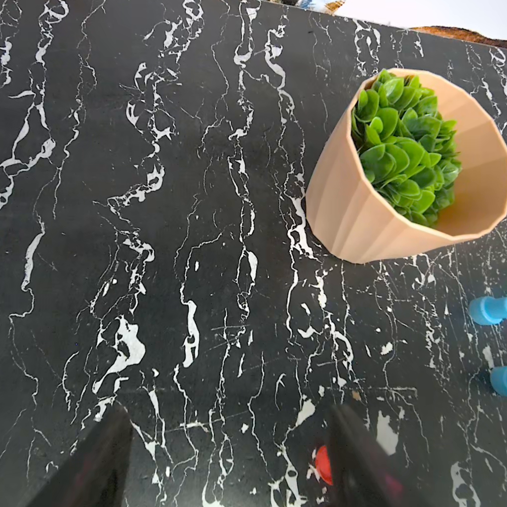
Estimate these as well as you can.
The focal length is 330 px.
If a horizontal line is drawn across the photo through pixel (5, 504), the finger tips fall above it.
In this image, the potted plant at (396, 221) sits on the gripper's right.
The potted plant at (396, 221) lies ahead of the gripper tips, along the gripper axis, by 13.8 centimeters.
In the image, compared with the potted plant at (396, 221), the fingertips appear lower.
